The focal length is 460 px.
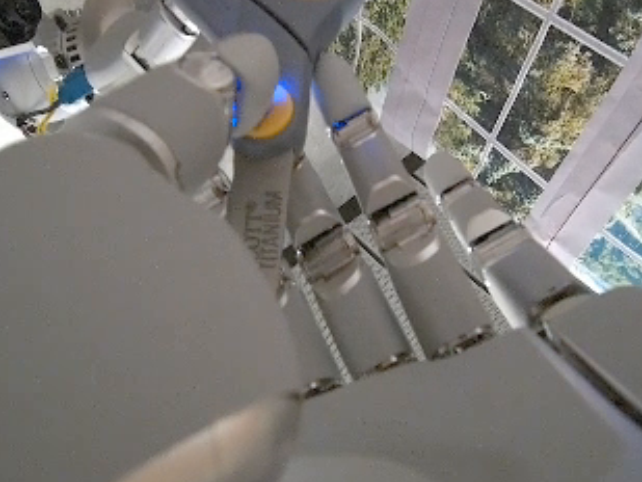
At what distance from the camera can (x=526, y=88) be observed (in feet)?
2.294

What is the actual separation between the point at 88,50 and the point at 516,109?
2.106 ft

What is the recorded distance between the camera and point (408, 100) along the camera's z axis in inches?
36.55

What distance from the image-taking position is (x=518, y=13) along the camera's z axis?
26.27 inches

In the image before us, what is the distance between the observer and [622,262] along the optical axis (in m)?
0.680

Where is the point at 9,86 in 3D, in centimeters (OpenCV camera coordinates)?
(-19.2, -8.7, 28.9)

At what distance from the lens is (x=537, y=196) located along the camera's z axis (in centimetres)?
75.3

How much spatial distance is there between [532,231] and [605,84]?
250 mm

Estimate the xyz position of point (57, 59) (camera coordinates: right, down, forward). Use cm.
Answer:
(-15.6, -9.9, 27.8)

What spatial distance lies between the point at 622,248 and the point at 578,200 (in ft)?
0.287

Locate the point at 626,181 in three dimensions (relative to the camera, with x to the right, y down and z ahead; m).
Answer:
(0.422, -0.075, 0.631)

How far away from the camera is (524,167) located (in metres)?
0.751

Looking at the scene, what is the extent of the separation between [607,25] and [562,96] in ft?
0.332

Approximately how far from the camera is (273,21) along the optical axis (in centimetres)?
13.5

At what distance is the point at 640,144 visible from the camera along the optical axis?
1.970ft

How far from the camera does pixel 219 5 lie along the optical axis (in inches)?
5.27
